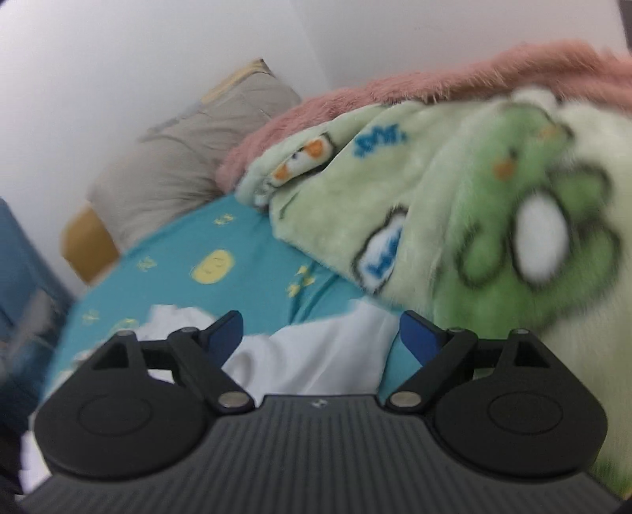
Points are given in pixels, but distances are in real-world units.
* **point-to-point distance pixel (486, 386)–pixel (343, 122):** 38 centimetres.
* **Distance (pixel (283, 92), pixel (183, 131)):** 31 centimetres.
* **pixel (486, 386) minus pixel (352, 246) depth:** -23 centimetres.
